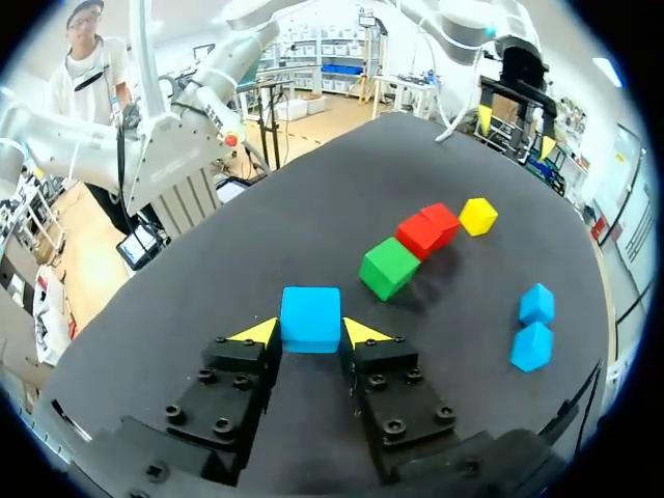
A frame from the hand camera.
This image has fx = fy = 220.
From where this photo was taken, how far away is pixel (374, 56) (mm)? 2916
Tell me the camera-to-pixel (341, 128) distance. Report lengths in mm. 2406
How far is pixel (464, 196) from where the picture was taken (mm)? 254
